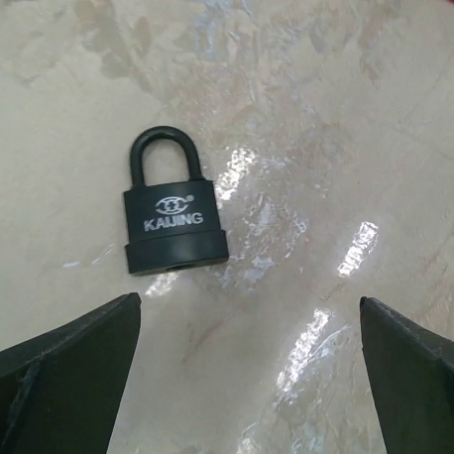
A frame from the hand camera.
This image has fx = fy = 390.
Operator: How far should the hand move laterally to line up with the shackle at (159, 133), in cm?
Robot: left: 5.8 cm
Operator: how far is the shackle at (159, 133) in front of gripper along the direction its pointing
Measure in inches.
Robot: 4.9 in
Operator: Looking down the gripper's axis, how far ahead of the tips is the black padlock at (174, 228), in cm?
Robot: 6.8 cm
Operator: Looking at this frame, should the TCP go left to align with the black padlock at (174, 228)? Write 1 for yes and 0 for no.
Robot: 1
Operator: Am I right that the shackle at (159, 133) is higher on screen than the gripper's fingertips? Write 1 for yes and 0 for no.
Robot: 1
